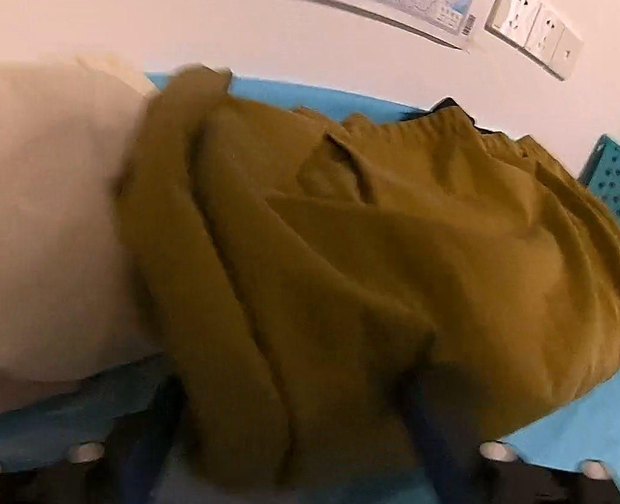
Measured in 3D, the distance from the surface at x=98, y=408 to the surface at x=298, y=370 is 85 millimeters.
Along the camera's viewing axis, the surface at x=345, y=314 is 100 millimeters out.
The depth of the surface at x=448, y=492 is 64 millimeters.
The distance from the camera to the surface at x=298, y=370 is 94 millimeters.
From the camera's viewpoint, the closer of the surface at x=90, y=7 and the surface at x=478, y=368 is the surface at x=478, y=368.
